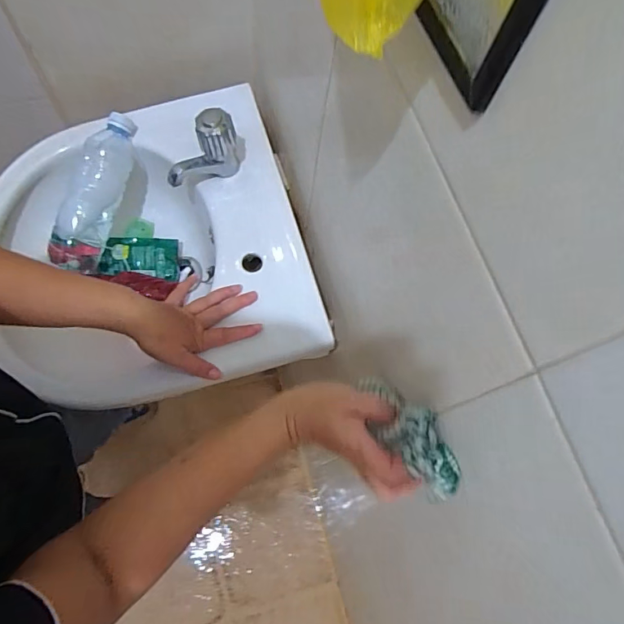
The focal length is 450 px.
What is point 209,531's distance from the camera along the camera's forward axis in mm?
1175

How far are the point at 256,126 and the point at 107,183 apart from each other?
8.65 inches

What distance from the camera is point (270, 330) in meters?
0.538

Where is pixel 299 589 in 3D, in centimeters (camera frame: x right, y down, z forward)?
(-3.2, 72.6, 116.6)

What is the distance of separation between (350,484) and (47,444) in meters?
0.884

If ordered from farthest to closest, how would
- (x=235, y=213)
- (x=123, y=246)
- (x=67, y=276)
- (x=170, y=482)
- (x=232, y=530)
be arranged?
1. (x=232, y=530)
2. (x=123, y=246)
3. (x=235, y=213)
4. (x=67, y=276)
5. (x=170, y=482)

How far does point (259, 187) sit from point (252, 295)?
164 millimetres

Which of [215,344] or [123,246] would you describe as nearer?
[215,344]

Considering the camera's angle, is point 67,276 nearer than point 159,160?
Yes

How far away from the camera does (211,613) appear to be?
1122 millimetres

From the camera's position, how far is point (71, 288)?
41.5 centimetres

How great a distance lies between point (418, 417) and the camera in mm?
338

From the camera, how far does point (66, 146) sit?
0.630m

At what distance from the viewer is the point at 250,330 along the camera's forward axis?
1.728 ft

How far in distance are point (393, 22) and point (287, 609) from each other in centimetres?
130.3

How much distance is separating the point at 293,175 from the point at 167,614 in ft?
3.629

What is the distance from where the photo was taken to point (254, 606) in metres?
1.133

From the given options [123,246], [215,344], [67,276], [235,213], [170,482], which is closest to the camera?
[170,482]

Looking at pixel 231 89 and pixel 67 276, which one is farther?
pixel 231 89

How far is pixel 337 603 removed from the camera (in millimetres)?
1146

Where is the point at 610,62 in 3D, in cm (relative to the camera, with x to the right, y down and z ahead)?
(12.6, -10.5, 19.3)

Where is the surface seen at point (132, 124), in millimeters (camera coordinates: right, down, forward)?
(-251, -262, 631)

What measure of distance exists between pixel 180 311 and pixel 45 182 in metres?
0.302
